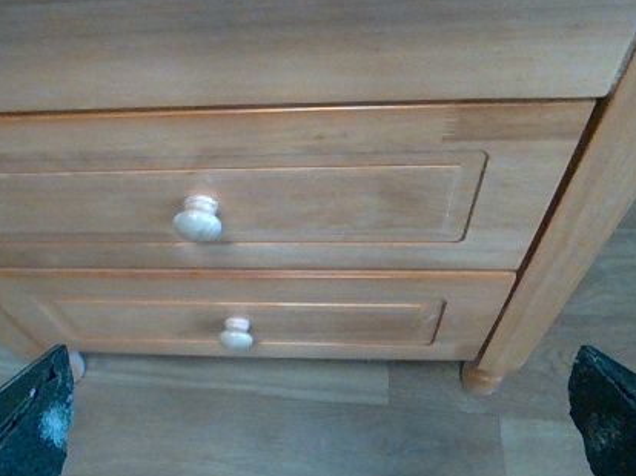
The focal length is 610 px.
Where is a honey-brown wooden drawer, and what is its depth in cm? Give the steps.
Location: (154, 312)
Endpoints: (9, 312), (496, 315)
Size in the image = √((496 − 9)² + (315 − 312)²) = 487 px
Physical size ≈ 36.7 cm
Distance from the camera = focal length × physical size / size in the image = 610 × 36.7 / 487 = 46.0 cm
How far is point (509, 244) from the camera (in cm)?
34.6
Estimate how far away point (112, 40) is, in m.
0.24
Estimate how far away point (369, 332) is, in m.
0.47
